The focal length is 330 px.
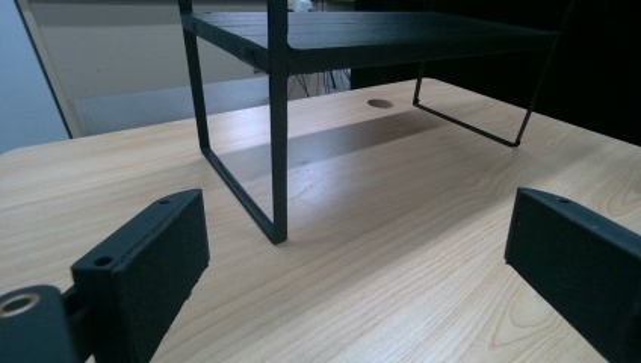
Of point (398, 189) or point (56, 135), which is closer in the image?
point (398, 189)

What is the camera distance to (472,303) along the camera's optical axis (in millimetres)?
247

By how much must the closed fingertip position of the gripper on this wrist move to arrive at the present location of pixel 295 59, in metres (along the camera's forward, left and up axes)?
(0.092, 0.026, 0.083)

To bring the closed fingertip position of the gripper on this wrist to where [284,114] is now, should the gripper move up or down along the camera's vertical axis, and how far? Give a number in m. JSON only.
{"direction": "up", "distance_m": 0.050}

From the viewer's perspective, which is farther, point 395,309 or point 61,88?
point 61,88

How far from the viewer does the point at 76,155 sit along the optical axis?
38.9 centimetres

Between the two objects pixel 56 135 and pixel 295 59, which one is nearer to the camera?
pixel 295 59

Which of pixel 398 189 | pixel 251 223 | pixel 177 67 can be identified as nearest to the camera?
pixel 251 223

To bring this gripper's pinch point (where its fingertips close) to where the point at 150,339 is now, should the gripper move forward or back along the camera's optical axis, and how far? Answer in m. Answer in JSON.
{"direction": "back", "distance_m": 0.047}

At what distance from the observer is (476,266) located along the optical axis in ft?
0.92

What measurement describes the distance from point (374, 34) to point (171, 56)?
135.0 centimetres

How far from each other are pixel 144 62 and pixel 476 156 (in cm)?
135.3

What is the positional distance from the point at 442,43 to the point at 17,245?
1.289 ft

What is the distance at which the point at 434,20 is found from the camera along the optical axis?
0.42 metres

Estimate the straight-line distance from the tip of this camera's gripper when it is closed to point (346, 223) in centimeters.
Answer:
21.0

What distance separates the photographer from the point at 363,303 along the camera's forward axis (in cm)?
24.1

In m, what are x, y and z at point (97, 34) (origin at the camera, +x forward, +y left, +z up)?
(1.200, 0.820, 0.543)

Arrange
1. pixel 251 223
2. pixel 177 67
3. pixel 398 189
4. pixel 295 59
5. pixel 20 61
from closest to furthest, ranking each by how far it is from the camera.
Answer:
pixel 295 59 < pixel 251 223 < pixel 398 189 < pixel 20 61 < pixel 177 67

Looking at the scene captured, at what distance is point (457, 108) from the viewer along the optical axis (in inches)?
25.36

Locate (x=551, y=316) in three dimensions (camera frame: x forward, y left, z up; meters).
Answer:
(0.242, -0.173, -0.101)

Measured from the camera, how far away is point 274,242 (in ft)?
0.93

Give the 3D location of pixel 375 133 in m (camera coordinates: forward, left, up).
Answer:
(0.508, -0.087, 0.073)

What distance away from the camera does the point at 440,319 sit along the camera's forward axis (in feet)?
0.77

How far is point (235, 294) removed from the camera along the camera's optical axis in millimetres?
240

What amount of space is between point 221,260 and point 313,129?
0.953ft

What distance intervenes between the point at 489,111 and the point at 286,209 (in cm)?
54.7
